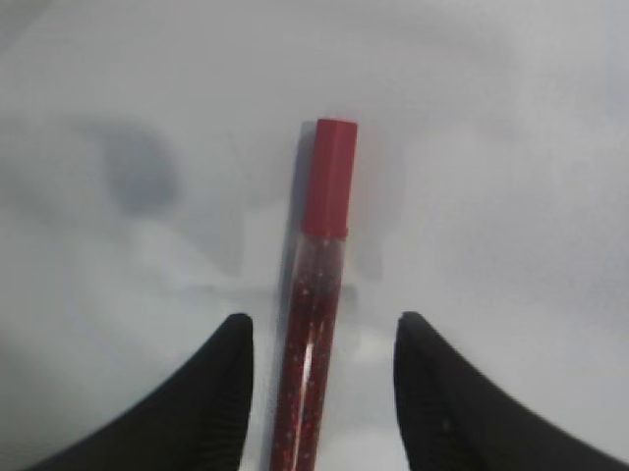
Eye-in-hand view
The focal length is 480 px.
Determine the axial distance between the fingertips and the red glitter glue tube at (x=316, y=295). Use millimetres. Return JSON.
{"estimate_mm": 21}

